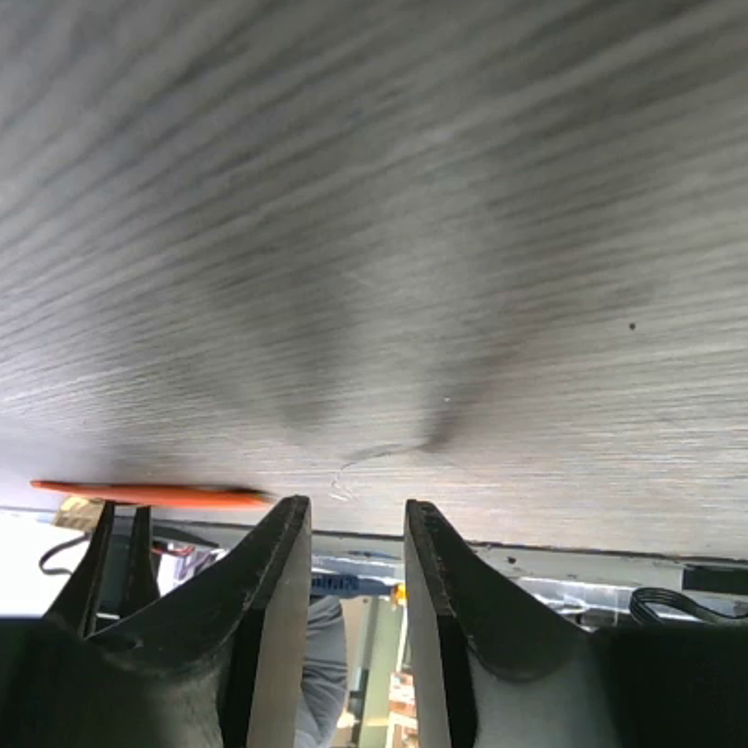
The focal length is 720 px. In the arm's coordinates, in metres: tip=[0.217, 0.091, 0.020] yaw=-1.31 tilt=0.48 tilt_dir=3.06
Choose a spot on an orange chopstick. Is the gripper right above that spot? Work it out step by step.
Orange chopstick: pixel (150, 496)
Spot straight below the gripper: (364, 456)
Error right in the image ~ -0.091 m
Error up in the image ~ -0.150 m
Image right, in the arm's axes = (cos(yaw), sin(yaw)) = (cos(-1.31), sin(-1.31)) = (0.258, -0.966)
Image up, in the arm's axes = (-sin(yaw), cos(yaw)) = (0.966, 0.258)
Move = error right * image right + error up * image up = -0.091 * (0.258, -0.966) + (-0.150) * (0.966, 0.258) = (-0.168, 0.049) m
New position = tip + move = (0.217, 0.091) + (-0.168, 0.049) = (0.049, 0.140) m
Distance to move = sqrt((-0.168)**2 + 0.049**2) = 0.175 m
Lined up (within 0.02 m)? 0.175 >= 0.02, so no
